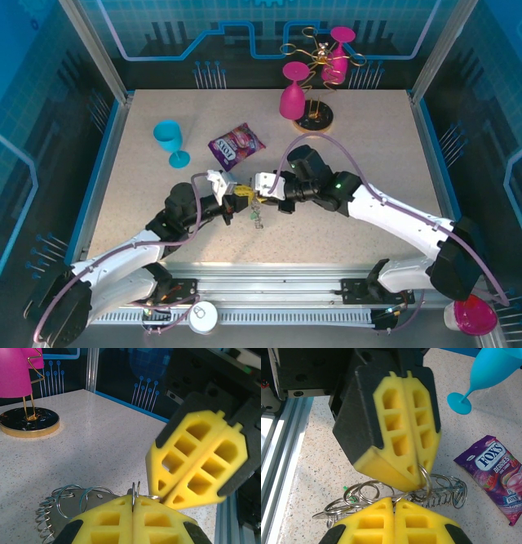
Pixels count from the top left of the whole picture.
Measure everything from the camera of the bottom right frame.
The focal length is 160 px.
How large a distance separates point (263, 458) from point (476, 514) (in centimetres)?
40.1

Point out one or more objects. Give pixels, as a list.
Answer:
- green key (353,498)

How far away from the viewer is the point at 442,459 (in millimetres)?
347

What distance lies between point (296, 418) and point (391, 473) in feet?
0.997

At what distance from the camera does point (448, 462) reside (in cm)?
34.7

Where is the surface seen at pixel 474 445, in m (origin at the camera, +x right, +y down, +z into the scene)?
(0.197, -0.005, 0.381)

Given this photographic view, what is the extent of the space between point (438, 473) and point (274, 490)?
0.960 feet

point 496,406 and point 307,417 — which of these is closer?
point 307,417

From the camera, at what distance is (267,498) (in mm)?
243

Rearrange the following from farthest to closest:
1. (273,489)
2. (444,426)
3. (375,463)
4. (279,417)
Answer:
(444,426) → (279,417) → (273,489) → (375,463)

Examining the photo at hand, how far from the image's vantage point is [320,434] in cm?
30.3

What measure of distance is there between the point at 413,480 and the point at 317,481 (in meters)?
0.230

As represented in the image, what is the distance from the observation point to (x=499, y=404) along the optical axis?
48.2cm

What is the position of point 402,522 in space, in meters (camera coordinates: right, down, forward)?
(0.004, 0.030, 0.065)

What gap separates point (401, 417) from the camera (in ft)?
0.273

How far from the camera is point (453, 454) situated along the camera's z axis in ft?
1.177

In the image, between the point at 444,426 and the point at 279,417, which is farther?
the point at 444,426

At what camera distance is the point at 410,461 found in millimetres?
85
